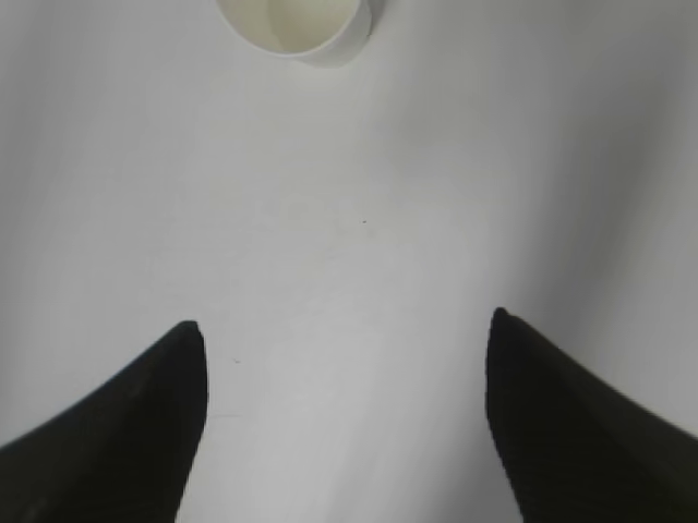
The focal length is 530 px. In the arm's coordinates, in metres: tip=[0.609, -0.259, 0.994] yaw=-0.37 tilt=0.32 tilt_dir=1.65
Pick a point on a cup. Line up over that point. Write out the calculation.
Cup: at (313, 29)
Spot straight below the gripper: (386, 238)
Gap right in the picture ≈ -0.042 m
Gap up in the picture ≈ 0.118 m
Picture right, in the arm's axes = (cos(yaw), sin(yaw)) = (cos(-0.37), sin(-0.37)) = (0.932, -0.362)
Picture up, in the arm's axes = (-sin(yaw), cos(yaw)) = (0.362, 0.932)
Move = gap right * picture right + gap up * picture up = -0.042 * (0.932, -0.362) + 0.118 * (0.362, 0.932) = (0.004, 0.125) m
New position = tip + move = (0.609, -0.259) + (0.004, 0.125) = (0.613, -0.134) m
Length of the move = sqrt(0.004^2 + 0.125^2) = 0.125 m
Lined up before moving (within 0.02 m)? 0.125 >= 0.02, so no
